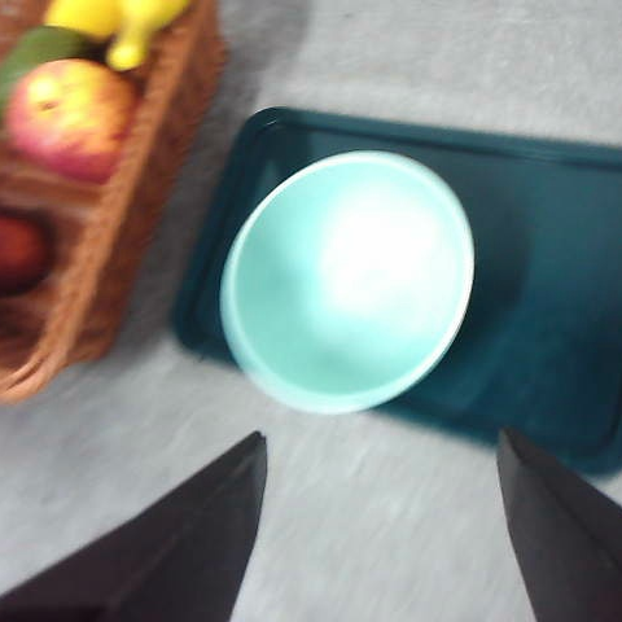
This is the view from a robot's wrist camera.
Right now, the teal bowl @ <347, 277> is 0.209 metres from the gripper tips.
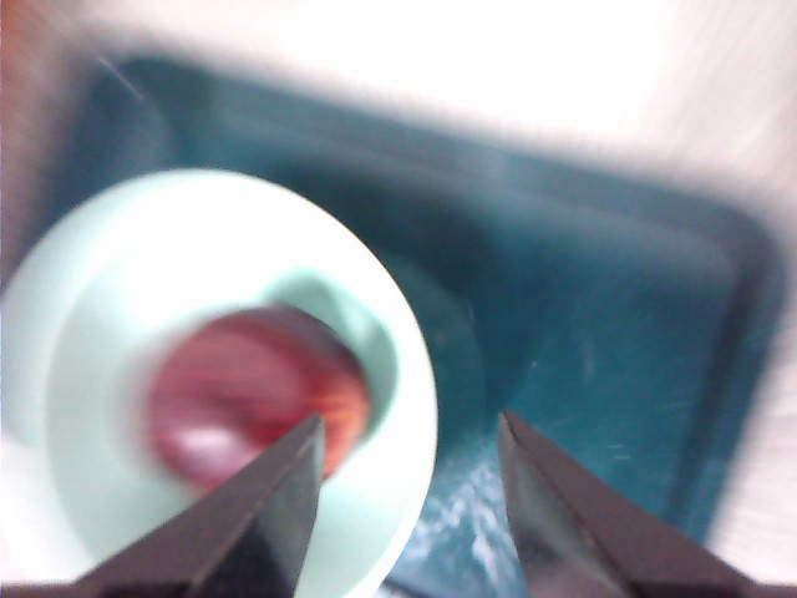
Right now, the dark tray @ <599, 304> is 0.085 metres from the gripper tips.
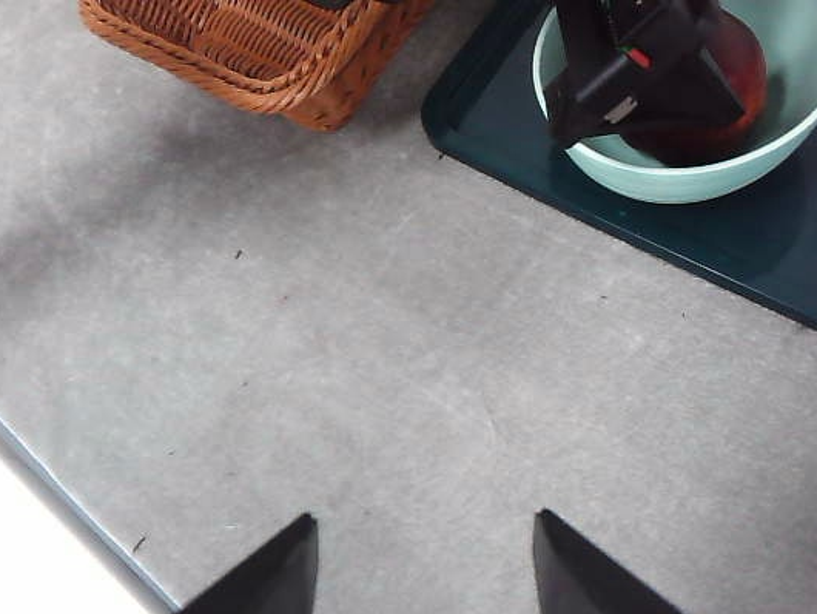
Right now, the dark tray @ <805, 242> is 0.247 metres from the gripper tips.
